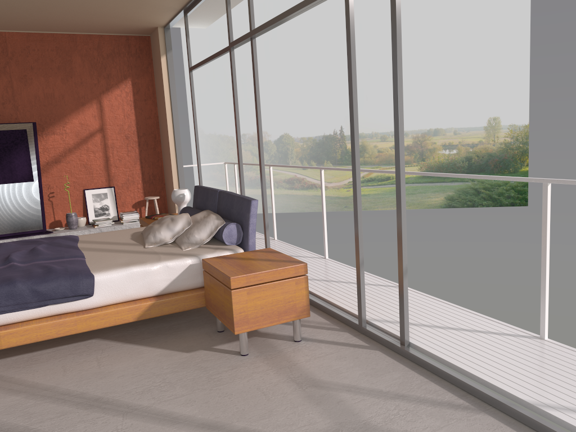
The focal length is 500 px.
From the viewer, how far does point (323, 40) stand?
76.4ft

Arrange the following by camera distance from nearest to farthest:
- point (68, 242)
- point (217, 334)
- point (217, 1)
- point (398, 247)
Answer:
point (398, 247)
point (217, 334)
point (68, 242)
point (217, 1)

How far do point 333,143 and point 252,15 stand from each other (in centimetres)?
1948

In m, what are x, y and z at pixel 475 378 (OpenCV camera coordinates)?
(1.03, 0.89, 2.74)

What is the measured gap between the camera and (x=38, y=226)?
7088 millimetres

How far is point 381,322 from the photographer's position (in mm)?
3581

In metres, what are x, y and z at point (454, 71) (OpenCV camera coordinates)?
(7.42, -6.45, 22.20)

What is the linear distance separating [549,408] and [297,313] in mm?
1604

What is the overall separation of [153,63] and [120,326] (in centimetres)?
523

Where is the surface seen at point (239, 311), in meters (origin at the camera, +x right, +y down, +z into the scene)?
(-0.31, 0.62, 3.24)

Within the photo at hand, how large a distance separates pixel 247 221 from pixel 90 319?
139cm

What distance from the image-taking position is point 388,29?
2255 cm

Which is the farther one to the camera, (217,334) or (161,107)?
(161,107)

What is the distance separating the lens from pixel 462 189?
23.0m

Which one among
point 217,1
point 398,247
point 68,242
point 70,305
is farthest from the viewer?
point 217,1

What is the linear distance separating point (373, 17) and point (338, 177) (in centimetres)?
745

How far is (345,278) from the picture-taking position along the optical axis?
4.70m

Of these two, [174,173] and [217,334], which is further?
[174,173]

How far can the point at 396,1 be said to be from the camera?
9.43ft

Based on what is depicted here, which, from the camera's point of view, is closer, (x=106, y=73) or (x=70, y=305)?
(x=70, y=305)

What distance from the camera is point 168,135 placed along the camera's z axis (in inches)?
302

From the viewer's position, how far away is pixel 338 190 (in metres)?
24.3

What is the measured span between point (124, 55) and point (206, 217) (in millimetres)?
4635
